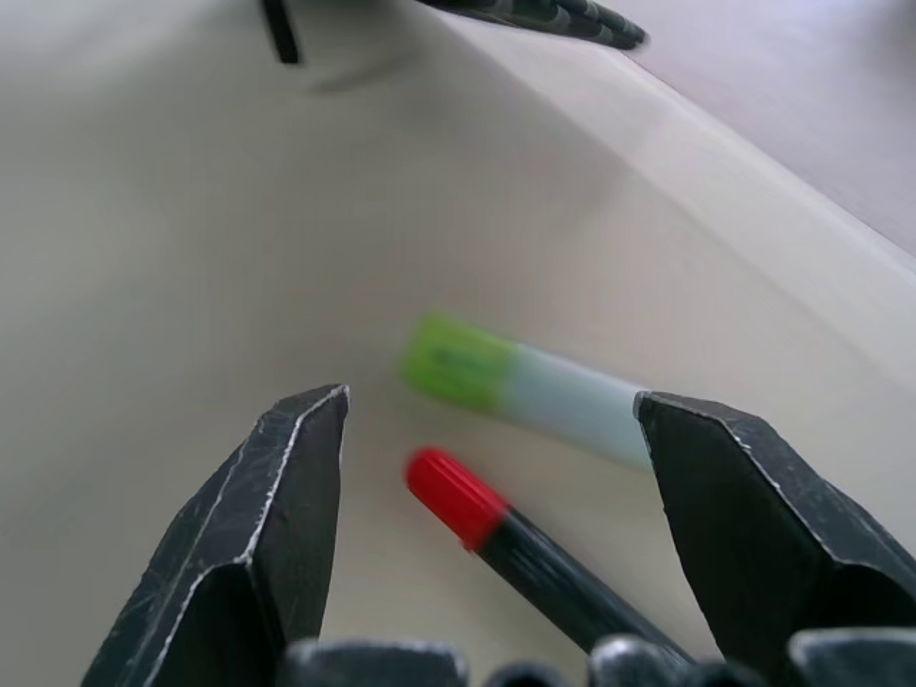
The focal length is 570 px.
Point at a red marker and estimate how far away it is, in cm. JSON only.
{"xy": [577, 601], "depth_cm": 16.0}
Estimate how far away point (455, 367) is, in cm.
19.3
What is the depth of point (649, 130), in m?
0.250
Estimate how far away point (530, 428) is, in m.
0.187
